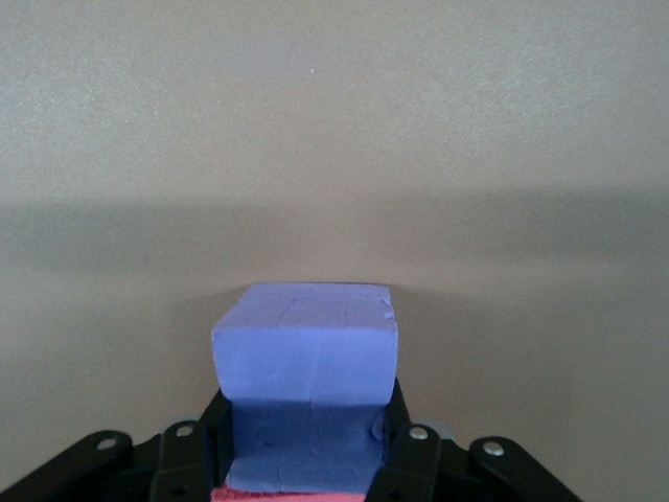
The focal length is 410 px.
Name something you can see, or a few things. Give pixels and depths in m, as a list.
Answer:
- matte purple foam cube (307, 361): 0.120 m

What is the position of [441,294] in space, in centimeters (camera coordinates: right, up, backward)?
(4.6, -1.7, -18.1)

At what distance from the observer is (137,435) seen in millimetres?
195

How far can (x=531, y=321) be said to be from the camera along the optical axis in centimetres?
18.5

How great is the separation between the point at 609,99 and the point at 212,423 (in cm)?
19.3

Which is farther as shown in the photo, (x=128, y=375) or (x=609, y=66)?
(x=128, y=375)

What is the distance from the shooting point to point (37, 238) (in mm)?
173

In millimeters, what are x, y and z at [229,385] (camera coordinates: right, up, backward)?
(-33, -40, -123)

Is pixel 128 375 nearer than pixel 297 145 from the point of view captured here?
No

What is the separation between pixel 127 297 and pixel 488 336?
16.4cm

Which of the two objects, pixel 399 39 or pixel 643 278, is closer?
pixel 399 39

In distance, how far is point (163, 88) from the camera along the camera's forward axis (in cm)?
16.0

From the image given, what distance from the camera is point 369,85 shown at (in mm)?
161

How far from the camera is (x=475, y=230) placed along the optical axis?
6.90 inches

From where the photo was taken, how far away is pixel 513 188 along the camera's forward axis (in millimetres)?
172

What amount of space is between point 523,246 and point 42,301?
0.704 ft

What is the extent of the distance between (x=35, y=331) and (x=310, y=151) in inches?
5.86

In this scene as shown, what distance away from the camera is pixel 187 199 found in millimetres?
170
